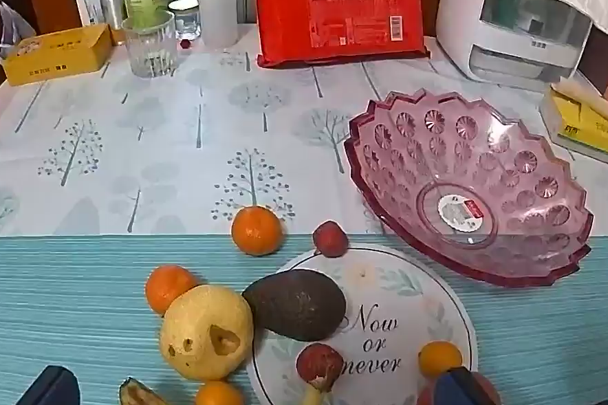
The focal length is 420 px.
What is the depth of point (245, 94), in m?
0.56
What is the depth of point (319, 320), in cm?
31.2
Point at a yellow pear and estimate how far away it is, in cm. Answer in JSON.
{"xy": [205, 338], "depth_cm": 28.6}
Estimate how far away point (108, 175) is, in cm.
46.6
